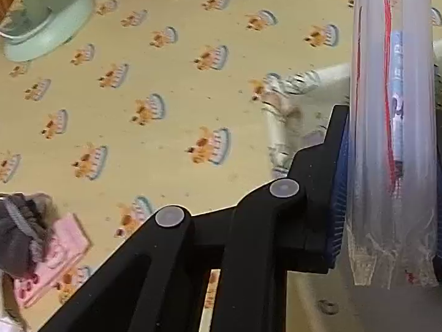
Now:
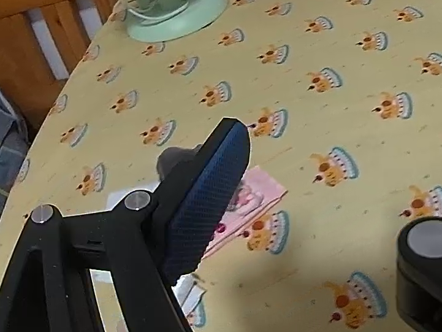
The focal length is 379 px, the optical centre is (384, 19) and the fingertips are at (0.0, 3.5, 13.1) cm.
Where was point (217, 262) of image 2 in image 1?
[39, 311]
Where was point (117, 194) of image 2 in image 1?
out of view
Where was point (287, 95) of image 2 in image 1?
[112, 128]
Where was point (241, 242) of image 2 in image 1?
[54, 293]
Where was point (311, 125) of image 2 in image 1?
[124, 167]
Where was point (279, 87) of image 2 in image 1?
[107, 117]
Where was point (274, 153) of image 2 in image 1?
[88, 198]
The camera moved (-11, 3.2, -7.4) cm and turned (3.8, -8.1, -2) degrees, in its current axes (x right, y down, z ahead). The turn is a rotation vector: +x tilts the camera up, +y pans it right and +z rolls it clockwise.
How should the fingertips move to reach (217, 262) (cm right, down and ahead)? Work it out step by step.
In image 1: (39, 311)
Lens distortion: too large to triangulate
Depth by eye ≈ 19.9 cm
Right of the camera ≈ -11.3 cm
Down from the camera ≈ 16.5 cm
From the fingertips = (right, down, depth) - fingertips = (-11.3, 16.5, 19.9) - (0.0, 3.5, 13.1) = (-11.3, 13.0, 6.8) cm
Between the fingers? no
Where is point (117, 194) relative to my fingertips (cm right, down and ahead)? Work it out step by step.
In image 1: out of view, so can't triangulate
Depth by eye ≈ 22.6 cm
Right of the camera ≈ -21.7 cm
Down from the camera ≈ 14.2 cm
From the fingertips = (right, down, depth) - fingertips = (-21.7, 14.2, 22.6) - (0.0, 3.5, 13.1) = (-21.7, 10.7, 9.5) cm
Between the fingers? no
